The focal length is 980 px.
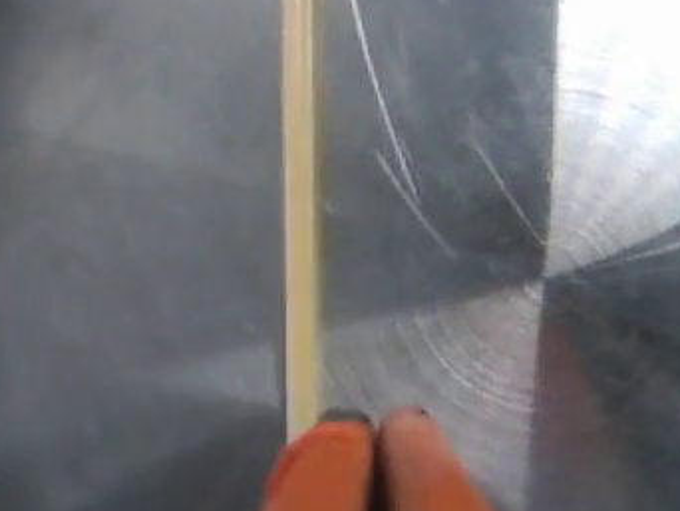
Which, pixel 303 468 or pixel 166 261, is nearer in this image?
pixel 303 468

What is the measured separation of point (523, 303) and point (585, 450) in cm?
2.7

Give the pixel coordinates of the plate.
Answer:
(38, 285)

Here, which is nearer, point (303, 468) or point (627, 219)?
point (303, 468)

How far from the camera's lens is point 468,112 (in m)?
0.17

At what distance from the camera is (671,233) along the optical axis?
166 mm

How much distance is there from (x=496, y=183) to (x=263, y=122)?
43 mm

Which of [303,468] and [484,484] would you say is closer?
[303,468]

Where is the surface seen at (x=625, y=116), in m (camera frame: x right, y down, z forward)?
(0.049, -0.024, 0.167)

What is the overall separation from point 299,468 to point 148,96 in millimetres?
100

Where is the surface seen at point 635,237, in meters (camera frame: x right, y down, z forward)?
(0.051, -0.003, 0.167)

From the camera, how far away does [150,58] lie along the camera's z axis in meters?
0.18

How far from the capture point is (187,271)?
179 mm

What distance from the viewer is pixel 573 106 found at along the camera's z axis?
0.17m

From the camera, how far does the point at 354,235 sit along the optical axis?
0.577ft

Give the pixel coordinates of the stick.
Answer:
(299,84)

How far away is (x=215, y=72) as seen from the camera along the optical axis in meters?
0.18

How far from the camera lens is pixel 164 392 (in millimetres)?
179
